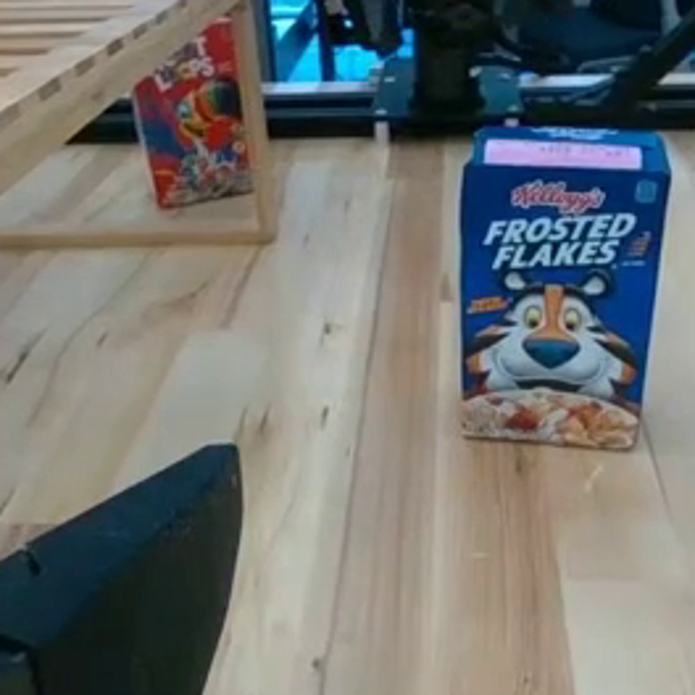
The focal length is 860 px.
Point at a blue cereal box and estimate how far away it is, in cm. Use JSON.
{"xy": [564, 188], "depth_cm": 31.4}
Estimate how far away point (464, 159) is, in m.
0.699
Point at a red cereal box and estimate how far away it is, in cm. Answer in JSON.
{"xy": [190, 125], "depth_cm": 60.2}
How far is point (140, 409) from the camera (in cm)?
40.8
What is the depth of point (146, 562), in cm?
7.8
